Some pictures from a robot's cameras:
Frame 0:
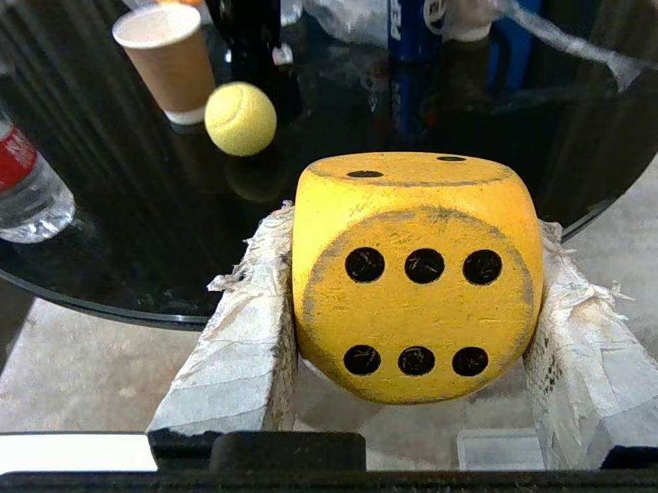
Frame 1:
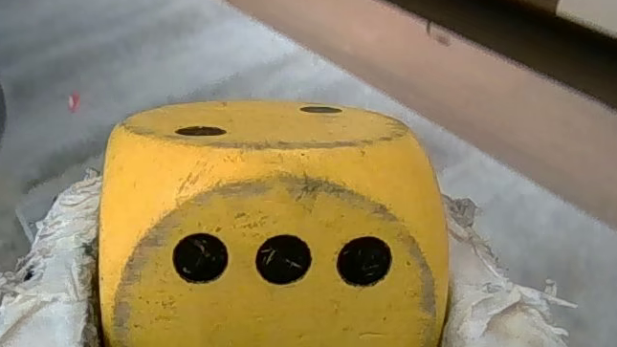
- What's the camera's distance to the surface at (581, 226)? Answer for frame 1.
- About 108.6cm.
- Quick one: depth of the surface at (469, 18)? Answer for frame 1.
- That's 163.7cm.
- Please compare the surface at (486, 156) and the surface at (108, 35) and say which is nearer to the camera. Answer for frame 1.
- Pretty sure it's the surface at (486, 156).
